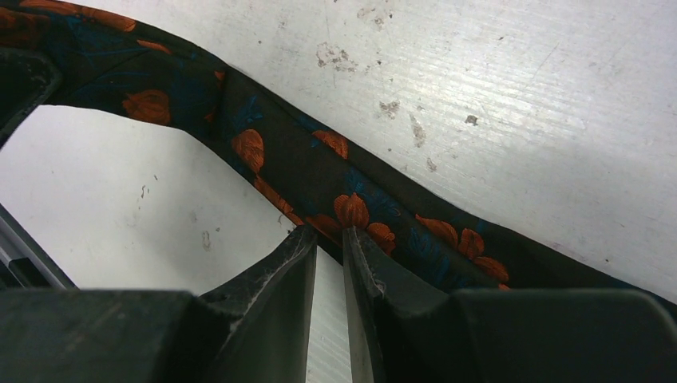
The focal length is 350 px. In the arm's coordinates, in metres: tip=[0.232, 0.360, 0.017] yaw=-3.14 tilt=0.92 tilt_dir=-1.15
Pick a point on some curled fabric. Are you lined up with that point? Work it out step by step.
Curled fabric: at (142, 76)
Where the gripper would land if it went straight down: (332, 232)
Offset right in the image ≈ -0.074 m
Offset up in the image ≈ 0.067 m
Image right, in the arm's axes = (cos(yaw), sin(yaw)) = (cos(-3.14), sin(-3.14)) = (-1.000, -0.002)
Image up, in the arm's axes = (-sin(yaw), cos(yaw)) = (0.002, -1.000)
Move = offset right × image right + offset up × image up = -0.074 × (-1.000, -0.002) + 0.067 × (0.002, -1.000) = (0.074, -0.067) m
Goal = tip + move = (0.232, 0.360) + (0.074, -0.067) = (0.306, 0.293) m
Length of the move = √(0.074² + (-0.067)²) = 0.100 m
Lined up (within 0.02 m)? 0.100 ≥ 0.02, so no
